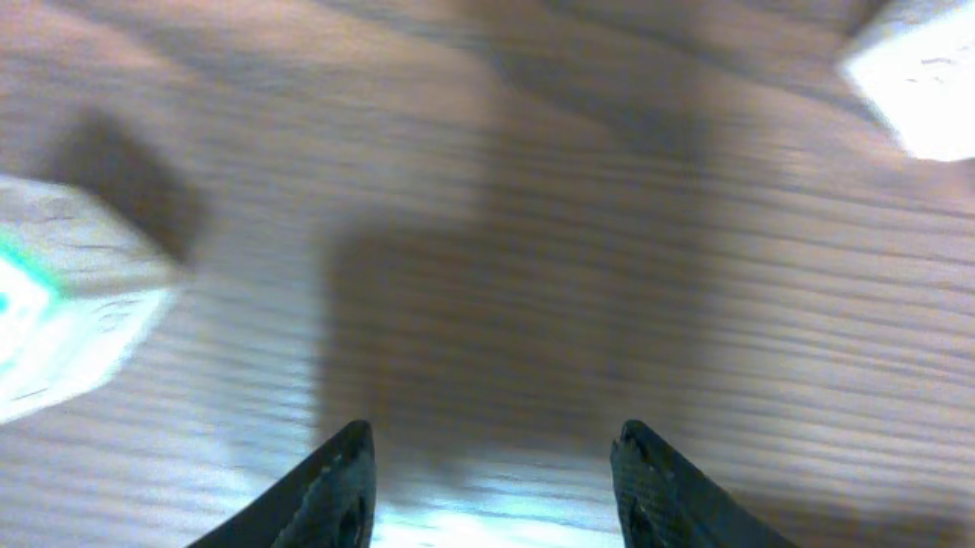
Tell me whether the hand should shift up or down, as the wrist camera sees it, to point at the block at (x=89, y=279). Tell me briefly.
Nudge it up.

can u tell if the block at (x=89, y=279) is left or right of gripper
Tell me briefly.
left

